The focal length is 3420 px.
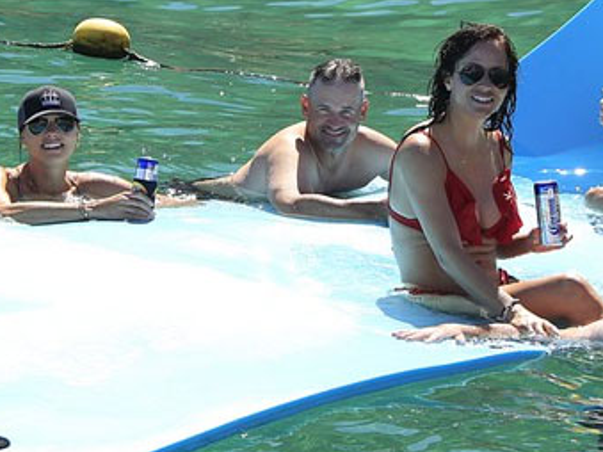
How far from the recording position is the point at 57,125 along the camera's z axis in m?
17.1

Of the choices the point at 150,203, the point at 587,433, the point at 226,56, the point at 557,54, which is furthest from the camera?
the point at 226,56

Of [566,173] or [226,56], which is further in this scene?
[226,56]

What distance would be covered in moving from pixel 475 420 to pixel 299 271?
319 centimetres

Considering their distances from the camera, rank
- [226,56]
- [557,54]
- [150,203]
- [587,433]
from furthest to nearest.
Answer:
1. [226,56]
2. [557,54]
3. [150,203]
4. [587,433]

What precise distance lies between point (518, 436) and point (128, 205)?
5.13 metres

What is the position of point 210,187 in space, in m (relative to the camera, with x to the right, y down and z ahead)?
(-0.51, -0.21, 19.04)

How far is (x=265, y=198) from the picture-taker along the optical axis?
18.6 meters

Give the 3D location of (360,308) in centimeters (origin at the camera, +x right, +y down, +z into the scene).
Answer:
(26, 36, 1491)

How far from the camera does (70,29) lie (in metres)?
27.5

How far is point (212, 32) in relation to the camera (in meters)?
27.6

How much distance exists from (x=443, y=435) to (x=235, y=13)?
654 inches

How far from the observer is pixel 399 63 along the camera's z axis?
25.8 meters

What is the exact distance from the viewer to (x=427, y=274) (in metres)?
14.7

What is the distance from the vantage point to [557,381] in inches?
530

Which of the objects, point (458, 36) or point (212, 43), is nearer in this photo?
point (458, 36)

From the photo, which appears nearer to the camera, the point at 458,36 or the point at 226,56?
the point at 458,36

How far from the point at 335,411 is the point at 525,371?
112cm

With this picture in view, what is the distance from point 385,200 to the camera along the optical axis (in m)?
17.8

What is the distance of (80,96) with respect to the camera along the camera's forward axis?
23.3m

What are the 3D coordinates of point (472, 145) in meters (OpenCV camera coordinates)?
(0.72, -0.34, 14.34)

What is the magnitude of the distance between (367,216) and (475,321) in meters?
3.18

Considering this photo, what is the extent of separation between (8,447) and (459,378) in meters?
2.50
